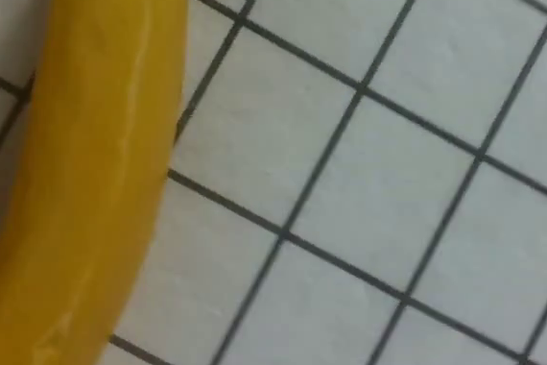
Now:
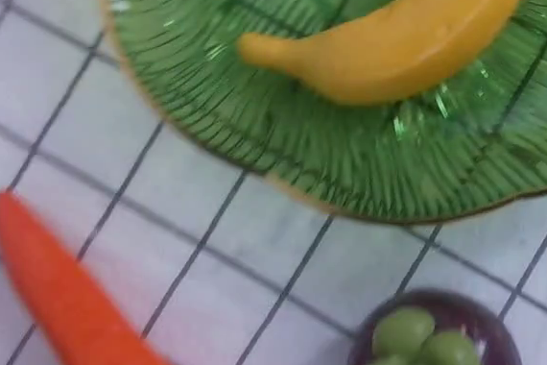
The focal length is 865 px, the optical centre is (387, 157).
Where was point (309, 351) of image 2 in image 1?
out of view
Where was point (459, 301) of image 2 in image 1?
out of view
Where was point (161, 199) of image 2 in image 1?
out of view
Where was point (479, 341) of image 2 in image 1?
out of view
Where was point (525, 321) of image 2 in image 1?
out of view
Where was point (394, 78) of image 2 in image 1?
out of view
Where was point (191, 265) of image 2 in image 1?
out of view
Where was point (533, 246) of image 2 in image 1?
out of view
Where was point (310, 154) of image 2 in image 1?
out of view
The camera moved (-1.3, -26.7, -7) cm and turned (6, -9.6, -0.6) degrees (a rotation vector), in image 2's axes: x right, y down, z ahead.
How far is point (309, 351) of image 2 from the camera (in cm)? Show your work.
In image 1: out of view, so can't triangulate
Estimated depth ≈ 35.2 cm
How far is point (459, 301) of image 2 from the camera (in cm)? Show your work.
In image 1: out of view, so can't triangulate
Estimated depth ≈ 31.3 cm
